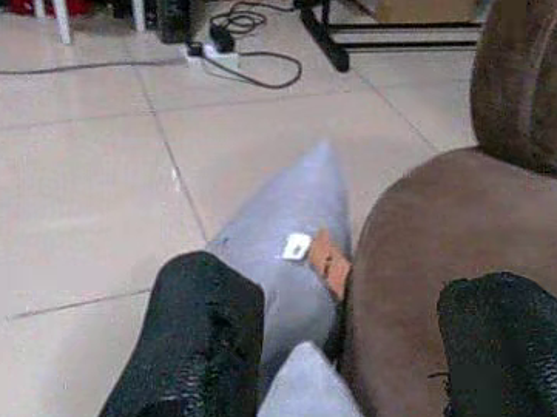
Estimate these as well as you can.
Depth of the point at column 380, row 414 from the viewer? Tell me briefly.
About 40.3 cm.
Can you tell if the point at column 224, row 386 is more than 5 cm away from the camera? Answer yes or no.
Yes
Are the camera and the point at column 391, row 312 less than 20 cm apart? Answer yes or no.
No
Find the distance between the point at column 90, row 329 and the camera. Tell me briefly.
91.8 cm, roughly.
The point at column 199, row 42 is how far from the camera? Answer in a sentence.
I'd estimate 160.6 cm.
